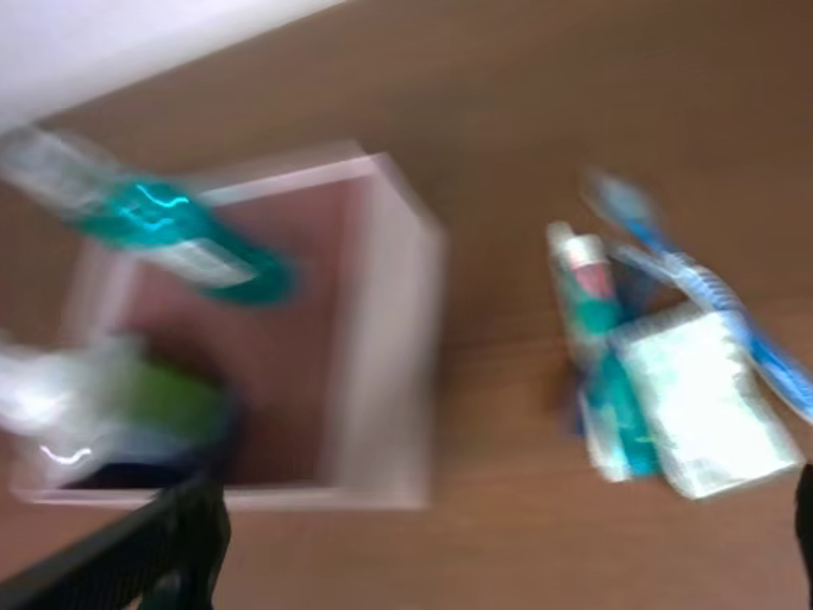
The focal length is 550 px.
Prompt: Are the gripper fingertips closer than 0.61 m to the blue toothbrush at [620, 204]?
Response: yes

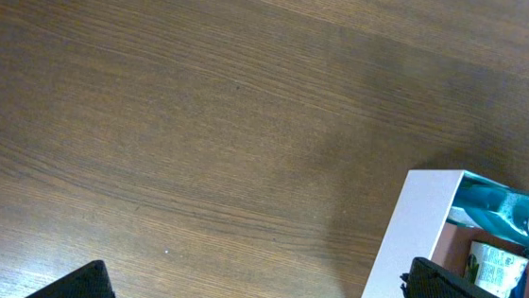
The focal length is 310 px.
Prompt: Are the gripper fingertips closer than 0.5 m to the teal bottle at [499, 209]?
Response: yes

